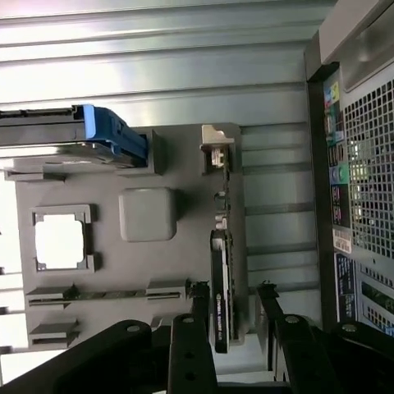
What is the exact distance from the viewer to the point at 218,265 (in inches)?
9.38

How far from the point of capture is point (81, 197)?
0.313 m

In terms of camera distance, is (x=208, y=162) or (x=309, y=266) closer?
(x=208, y=162)

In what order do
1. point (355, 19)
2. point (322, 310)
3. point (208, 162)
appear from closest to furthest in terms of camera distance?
1. point (355, 19)
2. point (208, 162)
3. point (322, 310)

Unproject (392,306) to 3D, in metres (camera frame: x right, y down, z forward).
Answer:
(0.143, 0.080, 0.226)

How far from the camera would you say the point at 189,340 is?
92 millimetres

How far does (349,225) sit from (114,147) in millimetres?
196

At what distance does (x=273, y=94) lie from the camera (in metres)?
0.311

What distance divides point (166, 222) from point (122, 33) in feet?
0.772

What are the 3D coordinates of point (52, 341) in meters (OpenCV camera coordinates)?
(-0.131, 0.130, 0.295)

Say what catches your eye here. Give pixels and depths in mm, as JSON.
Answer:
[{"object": "gpu", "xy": [222, 283], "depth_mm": 238}]

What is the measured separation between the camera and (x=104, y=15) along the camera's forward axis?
0.321 metres

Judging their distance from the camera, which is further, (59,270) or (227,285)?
(59,270)

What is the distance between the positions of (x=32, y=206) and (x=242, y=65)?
0.796ft

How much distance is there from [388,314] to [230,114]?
22.0 cm

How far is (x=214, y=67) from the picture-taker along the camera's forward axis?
1.032ft

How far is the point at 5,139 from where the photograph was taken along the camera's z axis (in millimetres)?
164

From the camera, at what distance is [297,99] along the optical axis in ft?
1.017
